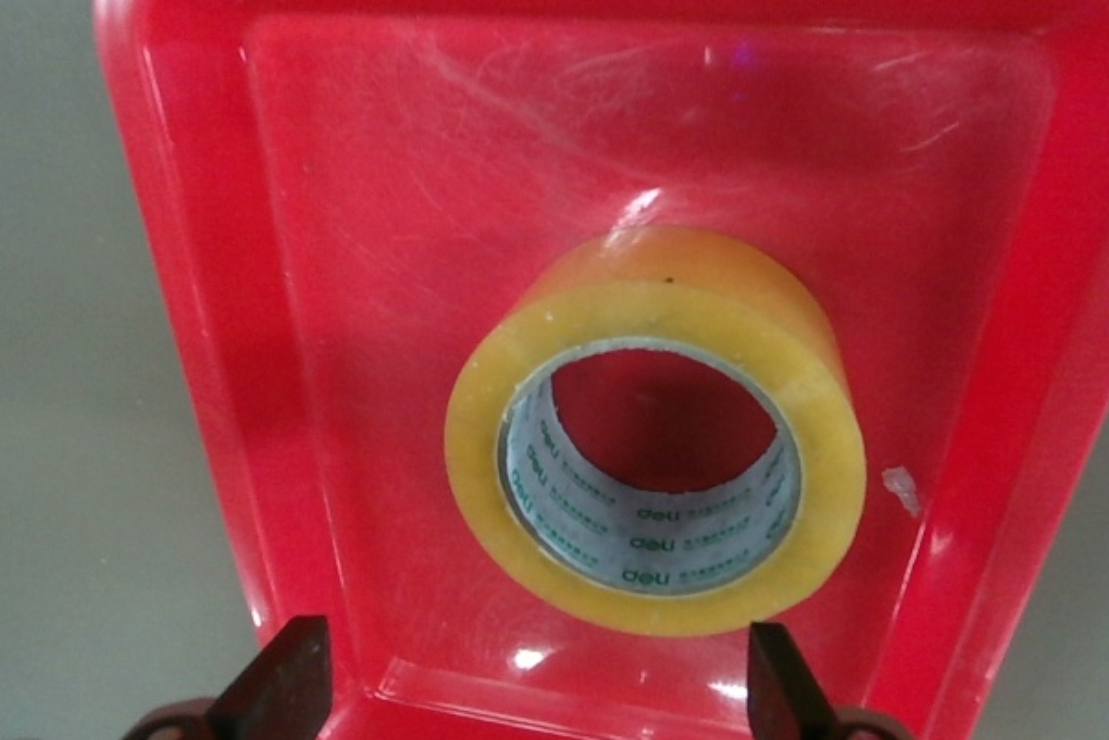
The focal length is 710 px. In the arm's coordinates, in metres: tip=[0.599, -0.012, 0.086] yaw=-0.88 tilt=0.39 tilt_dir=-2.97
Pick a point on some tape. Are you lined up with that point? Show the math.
Tape: at (630, 559)
Spot straight below the gripper: (609, 443)
Error right in the picture ≈ 0.013 m
Error up in the picture ≈ -0.019 m
Picture right, in the arm's axes = (cos(yaw), sin(yaw)) = (cos(-0.88), sin(-0.88)) = (0.637, -0.771)
Picture up, in the arm's axes = (-sin(yaw), cos(yaw)) = (0.771, 0.637)
Move = error right × picture right + error up × picture up = 0.013 × (0.637, -0.771) + (-0.019) × (0.771, 0.637) = (-0.006, -0.022) m
Target = tip + move = (0.599, -0.012) + (-0.006, -0.022) = (0.593, -0.034) m
Distance to move = √((-0.006)² + (-0.022)²) = 0.023 m
Lined up (within 0.02 m)? 0.023 ≥ 0.02, so no
